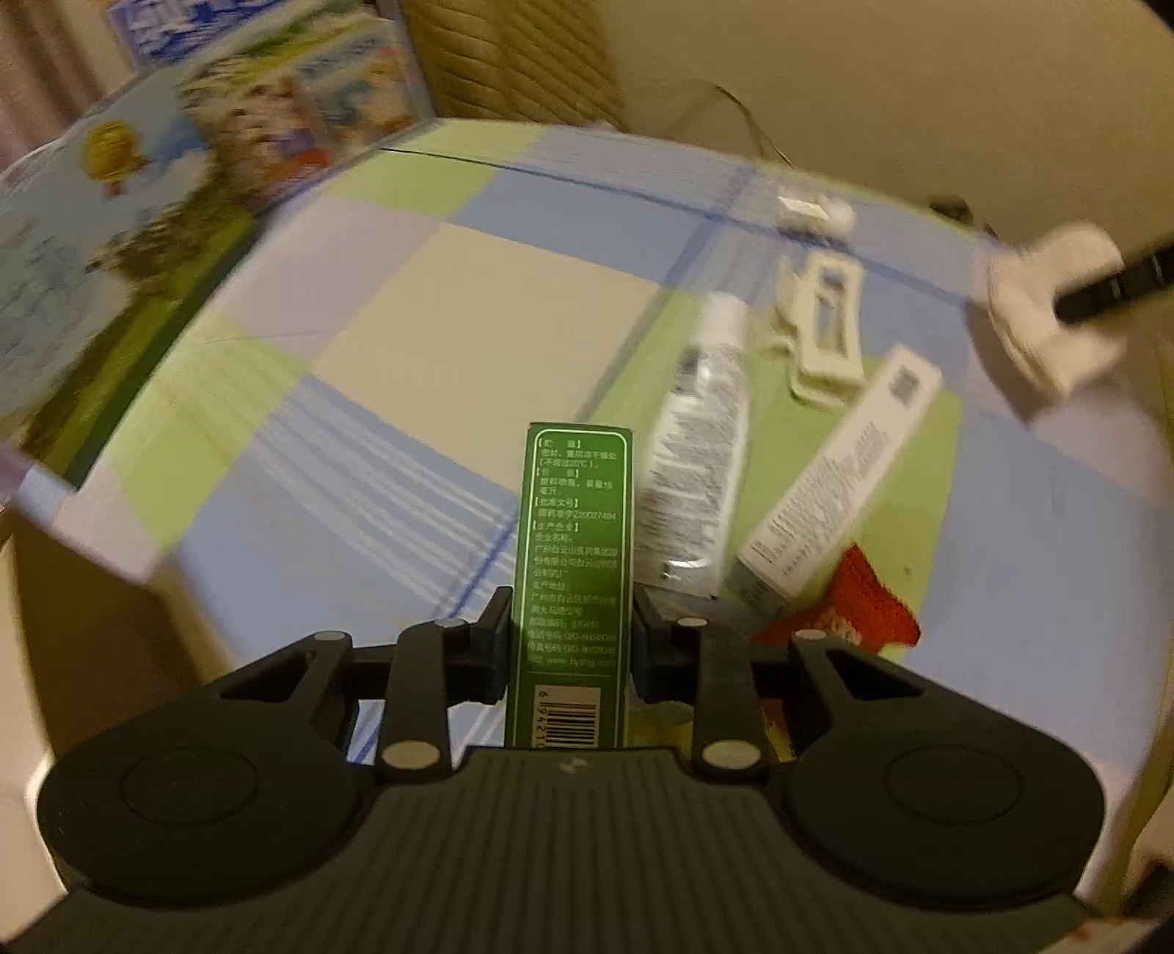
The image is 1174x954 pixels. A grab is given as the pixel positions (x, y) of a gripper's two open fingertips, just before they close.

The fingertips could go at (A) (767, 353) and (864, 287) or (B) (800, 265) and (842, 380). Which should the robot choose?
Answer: A

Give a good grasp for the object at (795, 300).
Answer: [[739, 304], [880, 343]]

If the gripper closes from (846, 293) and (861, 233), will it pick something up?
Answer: No

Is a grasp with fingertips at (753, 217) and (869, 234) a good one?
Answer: Yes

